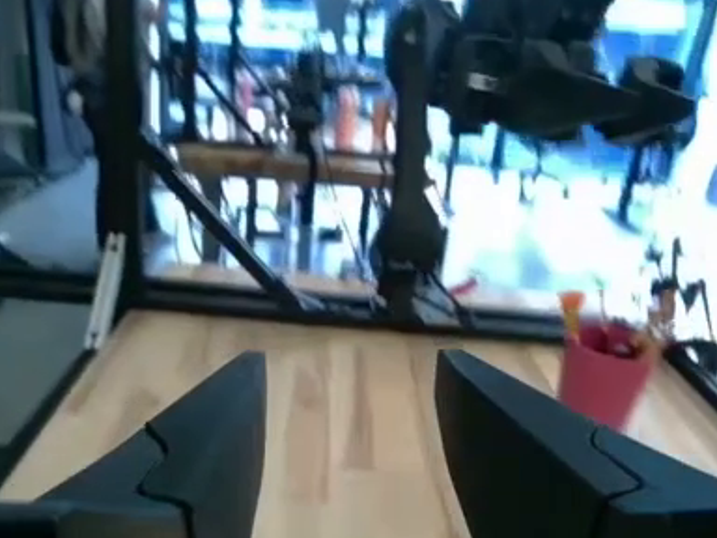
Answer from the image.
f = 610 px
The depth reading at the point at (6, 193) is 260.1 centimetres.
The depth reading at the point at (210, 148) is 183.2 centimetres.
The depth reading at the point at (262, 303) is 82.6 centimetres.
